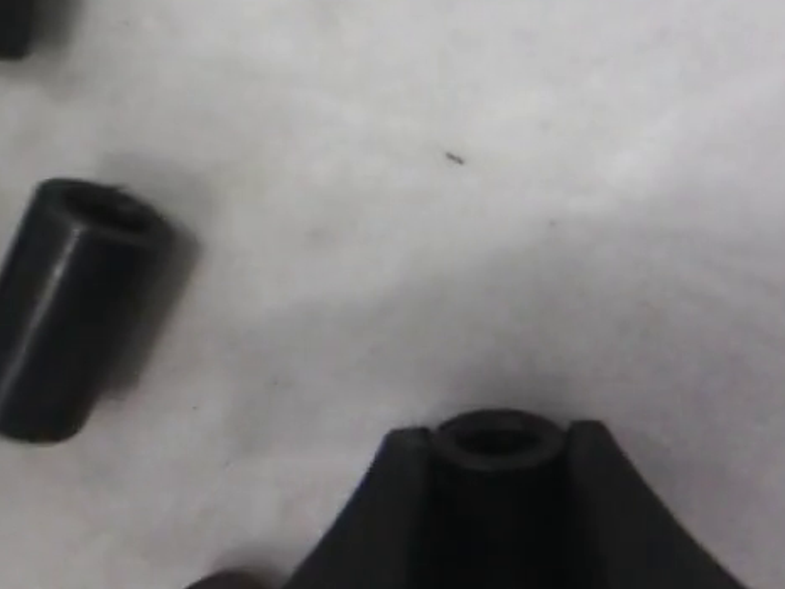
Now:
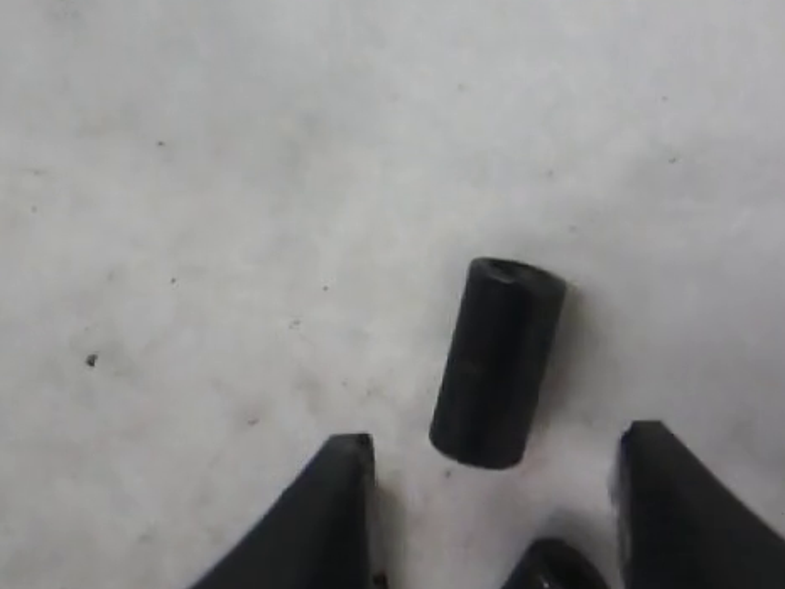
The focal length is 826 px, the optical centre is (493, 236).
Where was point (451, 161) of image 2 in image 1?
out of view
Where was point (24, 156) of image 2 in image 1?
out of view
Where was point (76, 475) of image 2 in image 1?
out of view
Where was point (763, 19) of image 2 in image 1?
out of view
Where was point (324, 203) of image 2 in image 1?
out of view
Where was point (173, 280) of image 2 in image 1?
out of view
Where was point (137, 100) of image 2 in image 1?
out of view
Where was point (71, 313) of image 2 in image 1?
out of view
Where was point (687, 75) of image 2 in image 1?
out of view
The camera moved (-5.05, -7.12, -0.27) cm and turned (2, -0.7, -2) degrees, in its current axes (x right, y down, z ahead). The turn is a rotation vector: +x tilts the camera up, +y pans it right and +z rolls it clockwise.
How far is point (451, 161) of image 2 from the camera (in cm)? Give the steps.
In image 1: out of view, so can't triangulate
Depth by eye ≈ 13.9 cm
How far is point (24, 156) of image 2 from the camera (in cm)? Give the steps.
In image 1: out of view, so can't triangulate
Depth by eye ≈ 15.0 cm
